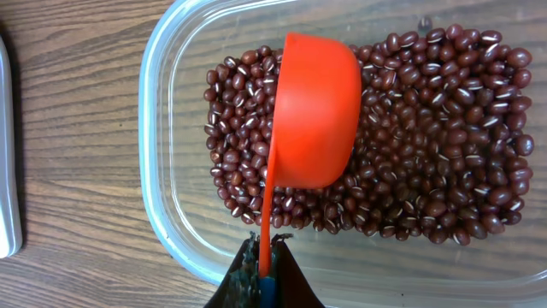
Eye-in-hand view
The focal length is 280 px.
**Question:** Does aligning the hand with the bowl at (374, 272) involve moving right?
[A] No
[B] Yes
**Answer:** [B]

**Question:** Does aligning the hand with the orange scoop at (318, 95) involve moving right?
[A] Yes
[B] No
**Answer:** [A]

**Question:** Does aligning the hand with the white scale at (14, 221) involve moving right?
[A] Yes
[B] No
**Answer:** [B]

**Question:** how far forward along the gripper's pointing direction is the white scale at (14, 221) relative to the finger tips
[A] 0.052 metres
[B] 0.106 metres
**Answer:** [B]

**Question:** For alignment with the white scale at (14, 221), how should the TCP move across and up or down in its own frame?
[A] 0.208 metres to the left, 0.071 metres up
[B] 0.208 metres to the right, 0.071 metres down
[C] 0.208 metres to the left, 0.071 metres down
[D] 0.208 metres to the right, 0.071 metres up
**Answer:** [C]

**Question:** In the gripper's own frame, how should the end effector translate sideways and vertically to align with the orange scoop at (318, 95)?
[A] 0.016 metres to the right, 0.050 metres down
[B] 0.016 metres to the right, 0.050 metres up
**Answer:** [B]

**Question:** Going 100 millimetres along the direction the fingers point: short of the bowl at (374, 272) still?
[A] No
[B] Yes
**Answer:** [A]

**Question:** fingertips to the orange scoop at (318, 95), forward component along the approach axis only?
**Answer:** 0.021 metres.

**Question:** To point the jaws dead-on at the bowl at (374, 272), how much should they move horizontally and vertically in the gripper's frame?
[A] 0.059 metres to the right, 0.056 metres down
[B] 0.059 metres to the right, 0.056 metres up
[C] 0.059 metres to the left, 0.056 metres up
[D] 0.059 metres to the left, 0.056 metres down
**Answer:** [A]

